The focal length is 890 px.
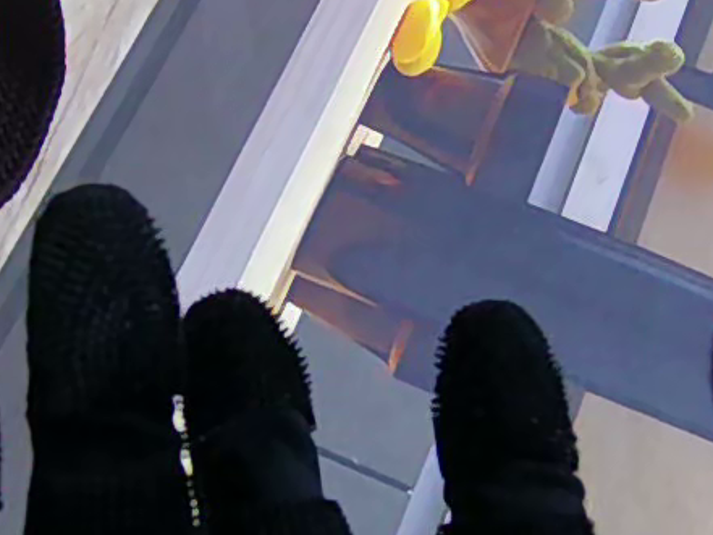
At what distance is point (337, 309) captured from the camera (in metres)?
0.457

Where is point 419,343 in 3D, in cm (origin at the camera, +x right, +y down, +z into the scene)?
(3.1, 4.0, 45.2)

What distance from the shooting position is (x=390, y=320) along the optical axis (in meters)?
0.456

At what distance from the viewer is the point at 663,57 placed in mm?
532

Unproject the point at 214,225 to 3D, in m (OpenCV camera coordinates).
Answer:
(-0.076, -0.022, 0.470)

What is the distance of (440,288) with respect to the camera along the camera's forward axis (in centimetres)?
46.6

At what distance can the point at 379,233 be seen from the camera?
47.6cm

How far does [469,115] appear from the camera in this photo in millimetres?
507

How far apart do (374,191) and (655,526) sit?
8.70 inches

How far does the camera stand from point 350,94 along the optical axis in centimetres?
50.8

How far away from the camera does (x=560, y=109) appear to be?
1.684 feet

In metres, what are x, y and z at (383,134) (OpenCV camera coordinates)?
(0.014, -0.072, 0.499)

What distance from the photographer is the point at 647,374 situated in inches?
17.96
